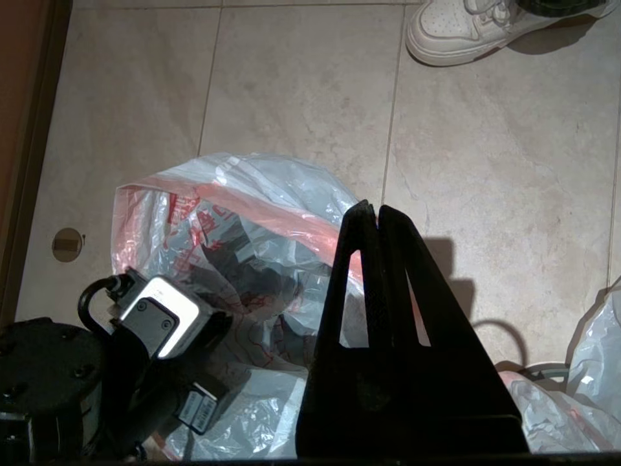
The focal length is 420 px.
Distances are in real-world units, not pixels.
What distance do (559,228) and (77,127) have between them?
79.8cm

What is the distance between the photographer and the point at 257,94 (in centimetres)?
66.2

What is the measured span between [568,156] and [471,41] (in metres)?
0.199

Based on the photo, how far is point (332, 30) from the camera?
2.069 ft

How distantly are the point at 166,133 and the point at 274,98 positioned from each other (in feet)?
0.638

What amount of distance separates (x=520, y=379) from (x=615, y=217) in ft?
0.804

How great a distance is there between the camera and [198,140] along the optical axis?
688 millimetres

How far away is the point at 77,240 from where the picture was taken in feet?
2.449

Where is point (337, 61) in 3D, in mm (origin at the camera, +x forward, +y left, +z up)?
(625, -43, 259)

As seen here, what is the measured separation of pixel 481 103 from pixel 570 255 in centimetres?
23.9

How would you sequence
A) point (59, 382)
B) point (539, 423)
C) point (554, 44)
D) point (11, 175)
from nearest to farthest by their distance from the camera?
point (59, 382) → point (539, 423) → point (554, 44) → point (11, 175)

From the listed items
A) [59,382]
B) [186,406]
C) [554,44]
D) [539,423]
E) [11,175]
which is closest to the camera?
[59,382]

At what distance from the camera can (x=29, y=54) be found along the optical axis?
74.9 centimetres

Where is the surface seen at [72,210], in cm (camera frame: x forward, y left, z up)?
(75.5, 40.9, 3.9)

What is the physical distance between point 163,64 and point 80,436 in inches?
25.18

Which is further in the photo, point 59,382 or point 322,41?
point 322,41

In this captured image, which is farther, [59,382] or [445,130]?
[445,130]

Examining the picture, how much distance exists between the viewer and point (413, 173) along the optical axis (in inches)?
22.92

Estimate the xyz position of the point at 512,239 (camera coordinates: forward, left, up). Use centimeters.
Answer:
(53.8, -27.2, -0.8)

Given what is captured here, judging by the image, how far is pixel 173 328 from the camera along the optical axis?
0.847 ft

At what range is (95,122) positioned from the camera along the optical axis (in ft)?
2.473

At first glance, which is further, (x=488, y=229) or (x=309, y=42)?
(x=309, y=42)

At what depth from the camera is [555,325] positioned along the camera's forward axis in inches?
20.26
